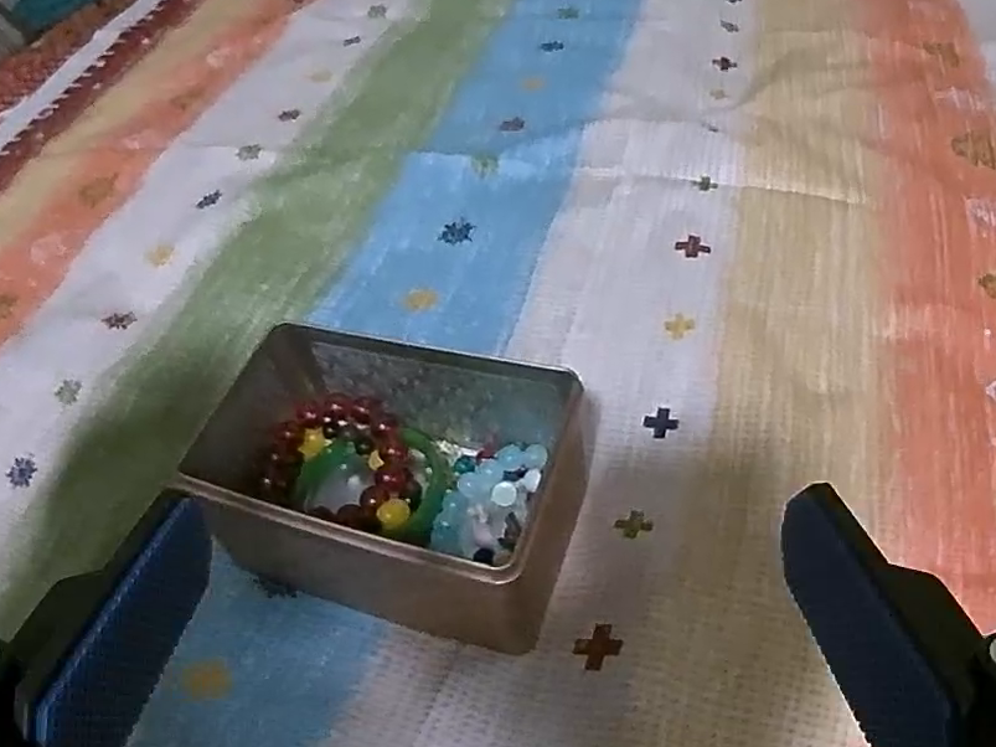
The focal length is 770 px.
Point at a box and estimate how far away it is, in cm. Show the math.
Position in the image: (437, 391)
Opposite edges: (341, 603), (423, 347)
Span in the image = sqrt((423 - 341)**2 + (603 - 347)**2) = 269 px
Real span ~ 11.0 cm
Distance from the camera = focal length * real span / span in the image = 770 * 11.0 / 269 = 31.5 cm
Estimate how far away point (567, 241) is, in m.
0.439
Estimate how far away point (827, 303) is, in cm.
37.9
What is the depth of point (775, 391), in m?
0.347
